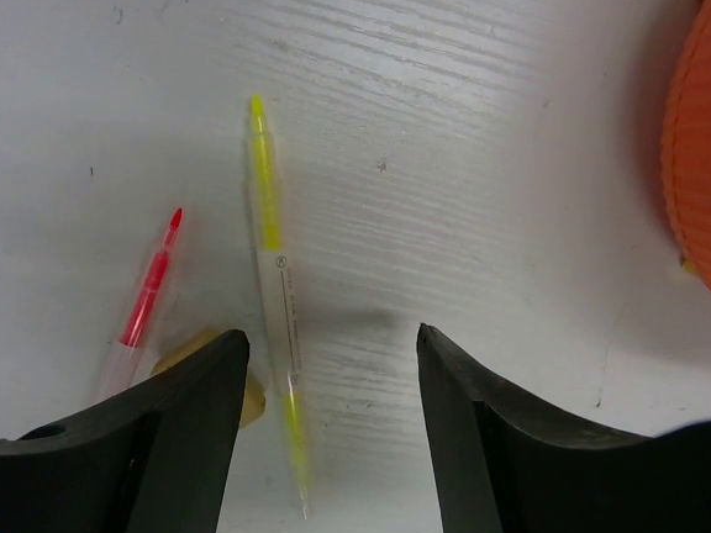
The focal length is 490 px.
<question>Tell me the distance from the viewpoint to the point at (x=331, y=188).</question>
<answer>15.2 centimeters</answer>
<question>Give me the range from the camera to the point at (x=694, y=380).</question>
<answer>18.8 centimeters</answer>
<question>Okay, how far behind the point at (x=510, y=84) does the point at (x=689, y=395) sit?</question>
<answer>3.9 centimeters</answer>
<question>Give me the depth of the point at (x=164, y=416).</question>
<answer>8.2 centimeters</answer>
